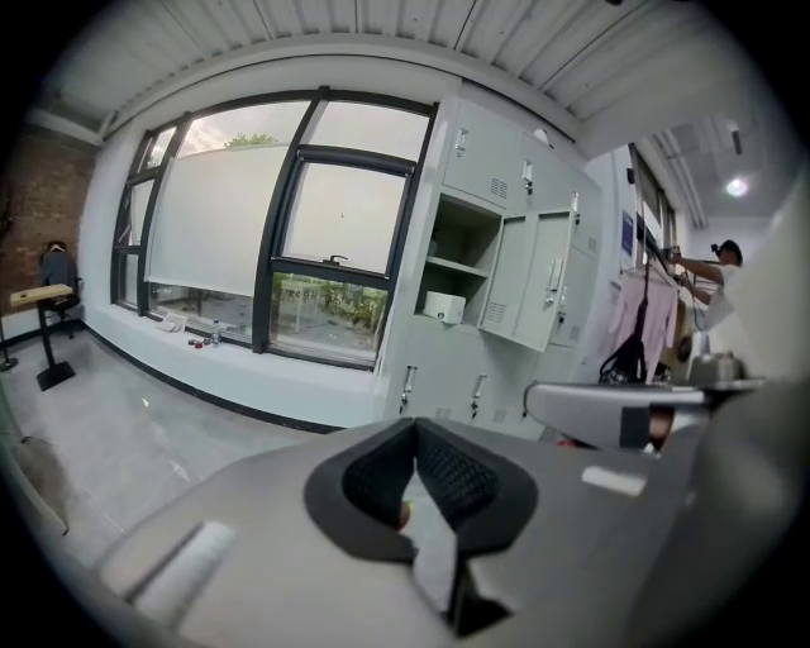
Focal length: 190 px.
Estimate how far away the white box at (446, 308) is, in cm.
65.5
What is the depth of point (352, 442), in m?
0.08
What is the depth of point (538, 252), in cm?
48.6
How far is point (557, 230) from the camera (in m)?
0.43
